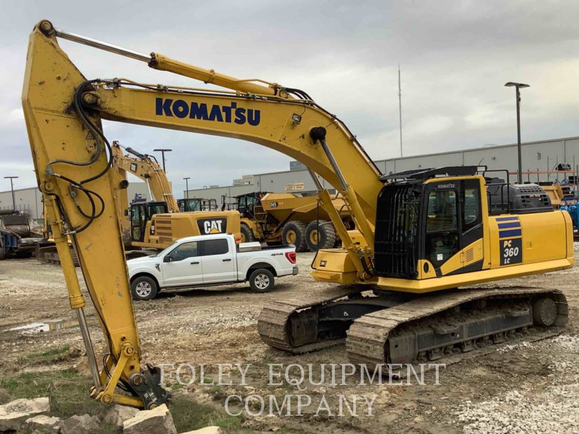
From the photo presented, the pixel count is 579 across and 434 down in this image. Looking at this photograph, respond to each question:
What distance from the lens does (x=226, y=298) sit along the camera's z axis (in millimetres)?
15781

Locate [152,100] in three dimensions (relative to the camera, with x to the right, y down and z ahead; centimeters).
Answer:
(-154, -131, 697)

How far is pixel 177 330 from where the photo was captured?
1175cm

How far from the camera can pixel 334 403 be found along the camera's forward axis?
7.21 metres

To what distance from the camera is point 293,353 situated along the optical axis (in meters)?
9.44

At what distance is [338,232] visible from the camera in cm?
939

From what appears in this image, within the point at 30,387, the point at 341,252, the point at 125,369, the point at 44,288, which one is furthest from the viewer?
the point at 44,288

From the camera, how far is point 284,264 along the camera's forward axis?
16.9 m

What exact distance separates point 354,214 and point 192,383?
10.8 feet

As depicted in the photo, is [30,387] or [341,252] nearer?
[30,387]

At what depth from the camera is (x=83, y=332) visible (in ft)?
19.3

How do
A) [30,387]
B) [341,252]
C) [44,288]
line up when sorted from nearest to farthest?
[30,387]
[341,252]
[44,288]

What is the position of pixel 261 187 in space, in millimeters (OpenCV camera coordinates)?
(-3405, -3541, 75690)

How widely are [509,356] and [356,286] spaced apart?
8.32ft

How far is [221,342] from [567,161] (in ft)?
152

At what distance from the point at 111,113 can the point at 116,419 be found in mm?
3230

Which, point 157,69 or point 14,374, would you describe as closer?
point 157,69

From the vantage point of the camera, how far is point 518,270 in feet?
31.2

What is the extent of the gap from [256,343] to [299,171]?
198ft

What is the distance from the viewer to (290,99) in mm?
8186

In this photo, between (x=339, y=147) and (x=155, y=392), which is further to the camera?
(x=339, y=147)

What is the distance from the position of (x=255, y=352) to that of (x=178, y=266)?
6.77 metres

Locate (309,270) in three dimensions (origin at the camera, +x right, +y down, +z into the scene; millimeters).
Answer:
(698, 1834, 21181)
